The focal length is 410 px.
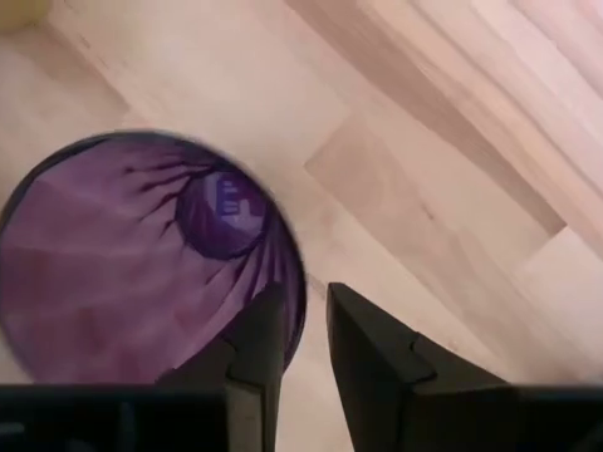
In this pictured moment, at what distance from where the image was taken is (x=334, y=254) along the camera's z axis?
0.912 feet

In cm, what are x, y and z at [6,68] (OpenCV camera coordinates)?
(-18.7, -10.0, 24.4)

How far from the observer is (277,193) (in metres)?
0.27

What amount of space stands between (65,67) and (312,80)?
0.511 feet

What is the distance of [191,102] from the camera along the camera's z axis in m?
0.26

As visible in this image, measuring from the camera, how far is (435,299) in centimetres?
28.7

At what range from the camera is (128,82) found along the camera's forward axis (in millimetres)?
250

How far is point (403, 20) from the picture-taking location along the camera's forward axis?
0.25 metres

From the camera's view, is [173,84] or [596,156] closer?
[173,84]

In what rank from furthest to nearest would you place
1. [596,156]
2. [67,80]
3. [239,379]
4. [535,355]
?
1. [535,355]
2. [596,156]
3. [67,80]
4. [239,379]

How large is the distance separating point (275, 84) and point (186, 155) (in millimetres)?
72

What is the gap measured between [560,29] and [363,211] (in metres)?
0.16

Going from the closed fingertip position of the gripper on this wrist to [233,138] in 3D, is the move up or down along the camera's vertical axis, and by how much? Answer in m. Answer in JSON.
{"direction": "up", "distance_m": 0.075}

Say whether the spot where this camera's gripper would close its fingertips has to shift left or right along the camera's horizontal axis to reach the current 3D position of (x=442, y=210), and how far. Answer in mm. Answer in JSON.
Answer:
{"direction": "right", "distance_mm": 90}

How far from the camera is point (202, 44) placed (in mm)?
249

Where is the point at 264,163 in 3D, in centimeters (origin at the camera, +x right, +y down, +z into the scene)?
(-2.5, -4.0, 26.4)

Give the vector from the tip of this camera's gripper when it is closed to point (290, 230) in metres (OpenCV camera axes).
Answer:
(-0.010, -0.016, 0.164)

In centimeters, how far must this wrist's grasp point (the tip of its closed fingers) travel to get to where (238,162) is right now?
17.1

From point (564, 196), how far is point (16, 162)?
1.184ft

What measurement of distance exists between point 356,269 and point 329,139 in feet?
0.29

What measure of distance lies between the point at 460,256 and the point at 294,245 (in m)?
0.11

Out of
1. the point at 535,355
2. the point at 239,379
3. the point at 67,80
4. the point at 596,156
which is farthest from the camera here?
the point at 535,355

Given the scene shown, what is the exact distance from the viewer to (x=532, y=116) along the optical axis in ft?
0.87

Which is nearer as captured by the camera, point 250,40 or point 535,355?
point 250,40

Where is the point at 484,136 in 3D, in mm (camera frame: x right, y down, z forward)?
(116, -57, 267)

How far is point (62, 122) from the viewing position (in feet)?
0.83

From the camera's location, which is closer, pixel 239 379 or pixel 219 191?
pixel 239 379
